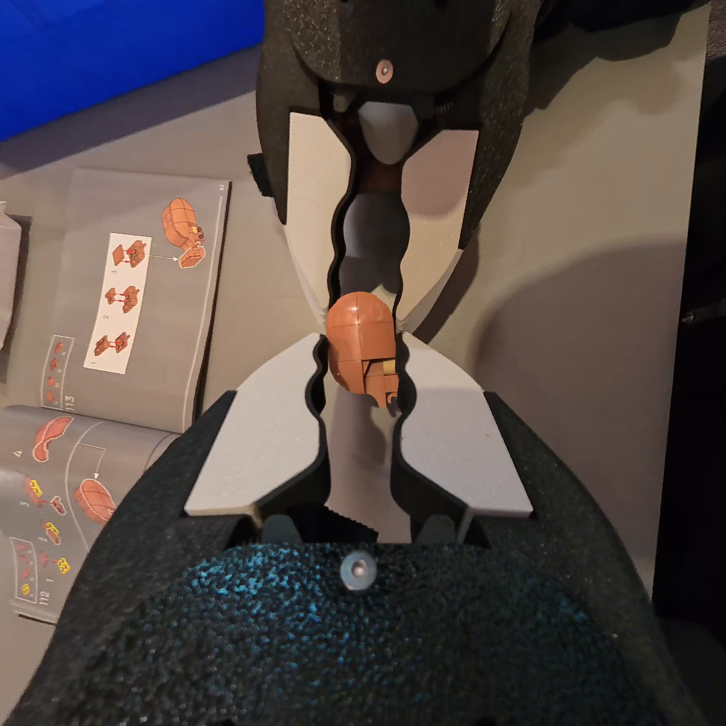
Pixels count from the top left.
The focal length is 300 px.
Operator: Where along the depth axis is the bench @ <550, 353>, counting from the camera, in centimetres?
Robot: 19.6cm from the camera.
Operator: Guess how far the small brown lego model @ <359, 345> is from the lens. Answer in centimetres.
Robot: 13.8cm.
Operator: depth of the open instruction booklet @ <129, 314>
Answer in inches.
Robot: I'd estimate 8.8in.
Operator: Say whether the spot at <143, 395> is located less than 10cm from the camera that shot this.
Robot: No
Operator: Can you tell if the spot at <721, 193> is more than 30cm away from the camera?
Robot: No
